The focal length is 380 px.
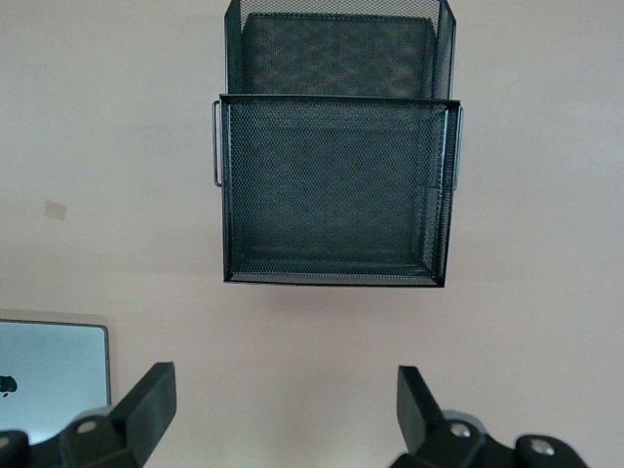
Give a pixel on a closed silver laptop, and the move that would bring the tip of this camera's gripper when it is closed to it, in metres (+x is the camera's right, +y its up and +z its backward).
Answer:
[50,374], offset (-0.414, -0.164, -0.437)

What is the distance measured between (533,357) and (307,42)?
1.938 ft

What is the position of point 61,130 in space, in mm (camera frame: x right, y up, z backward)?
(-362, 151, -535)

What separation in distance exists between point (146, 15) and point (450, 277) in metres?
0.57

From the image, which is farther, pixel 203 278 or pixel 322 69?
pixel 203 278

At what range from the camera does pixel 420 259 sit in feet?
1.64

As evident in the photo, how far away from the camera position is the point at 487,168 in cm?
54.6

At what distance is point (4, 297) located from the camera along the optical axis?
581 mm

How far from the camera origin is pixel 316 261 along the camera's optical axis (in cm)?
54.1

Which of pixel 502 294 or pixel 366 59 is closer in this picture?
pixel 366 59

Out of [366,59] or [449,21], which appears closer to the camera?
[449,21]

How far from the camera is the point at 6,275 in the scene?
57.4 centimetres

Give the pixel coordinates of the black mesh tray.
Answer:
(337, 102)

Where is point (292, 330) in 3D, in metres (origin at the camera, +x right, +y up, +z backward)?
(-0.035, -0.148, -0.590)

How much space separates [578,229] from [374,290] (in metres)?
0.32

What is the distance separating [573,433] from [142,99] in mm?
857

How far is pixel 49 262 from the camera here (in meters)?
0.57

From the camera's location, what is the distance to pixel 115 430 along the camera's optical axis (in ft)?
0.36

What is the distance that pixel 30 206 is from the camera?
1.820 feet
